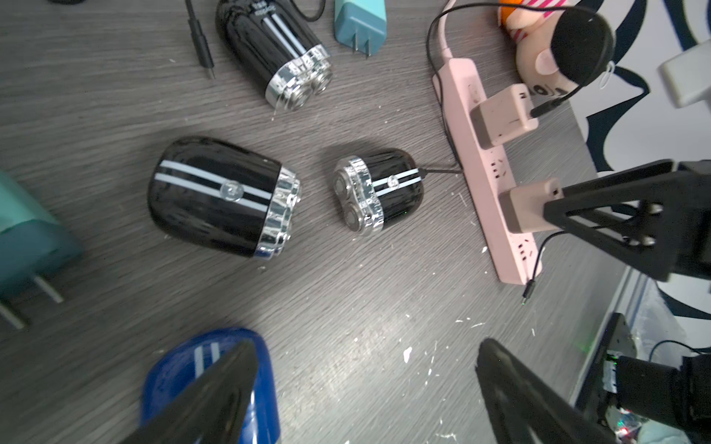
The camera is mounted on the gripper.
### Let me check the distance from the spot at column 537, row 350 to the spot at column 363, row 382. In cm, please.
23.2

### Quick one: the spot at column 537, row 350 nearer the lens than the spot at column 272, row 134?
no

### What's the straight distance from the spot at column 145, row 168 over to the spot at column 78, row 147? In cm, please.
2.7

### Give me the depth of the spot at column 78, row 147. In cm, please.
12.5

### Range to the spot at column 145, row 168? In cm, please.
13.7

### How far apart are the spot at column 194, row 144 and the spot at column 272, row 134 in real space, point to point? In cm, please.
5.9

### I want to know how far the spot at column 254, row 88 is from the camera. In cm, please.
17.5

